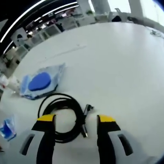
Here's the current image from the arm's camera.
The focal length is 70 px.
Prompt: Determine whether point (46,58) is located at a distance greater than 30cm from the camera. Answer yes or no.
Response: Yes.

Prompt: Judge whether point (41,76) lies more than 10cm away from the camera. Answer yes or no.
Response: Yes.

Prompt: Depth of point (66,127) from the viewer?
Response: Point (66,127) sits about 13.0cm away.

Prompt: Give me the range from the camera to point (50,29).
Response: Close to 143.6cm.

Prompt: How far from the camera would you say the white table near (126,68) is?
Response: 18.3cm or so.

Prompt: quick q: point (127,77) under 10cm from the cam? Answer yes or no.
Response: No.

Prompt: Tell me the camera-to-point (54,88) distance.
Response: Somewhere near 18.4cm.

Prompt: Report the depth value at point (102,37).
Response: Depth: 33.3cm.

